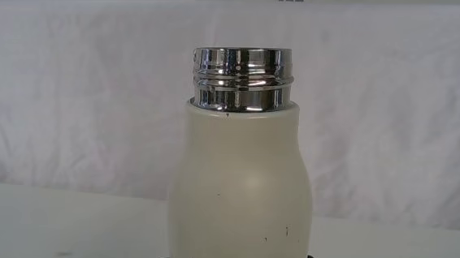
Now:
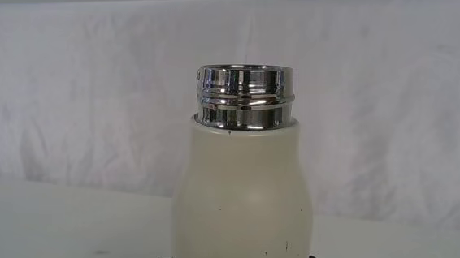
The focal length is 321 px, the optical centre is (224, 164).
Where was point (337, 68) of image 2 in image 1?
[300, 71]
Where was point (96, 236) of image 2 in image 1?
[59, 238]
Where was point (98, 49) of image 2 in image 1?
[63, 48]
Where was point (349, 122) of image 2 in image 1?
[311, 123]
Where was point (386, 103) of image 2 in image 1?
[346, 105]
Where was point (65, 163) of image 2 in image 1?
[30, 164]
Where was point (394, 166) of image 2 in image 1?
[354, 166]
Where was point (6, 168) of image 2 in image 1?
out of view
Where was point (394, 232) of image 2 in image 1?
[353, 229]
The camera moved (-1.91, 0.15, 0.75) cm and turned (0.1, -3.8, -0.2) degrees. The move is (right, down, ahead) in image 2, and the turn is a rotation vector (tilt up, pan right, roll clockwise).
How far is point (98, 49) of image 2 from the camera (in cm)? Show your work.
In image 1: (63, 48)
Lens distortion: small
Without the rotation = (63, 48) rotated by (-0.1, 3.8, 0.2) degrees = (89, 52)
Parallax in x = 89 - 98 = -9 px, too small to triangulate
Estimated depth ≈ 54.2 cm
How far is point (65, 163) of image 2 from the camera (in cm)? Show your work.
In image 1: (30, 164)
Lens distortion: small
Without the rotation = (30, 164) rotated by (-0.1, 3.8, 0.2) degrees = (58, 164)
Parallax in x = 58 - 65 = -7 px, too small to triangulate
Estimated depth ≈ 63.4 cm
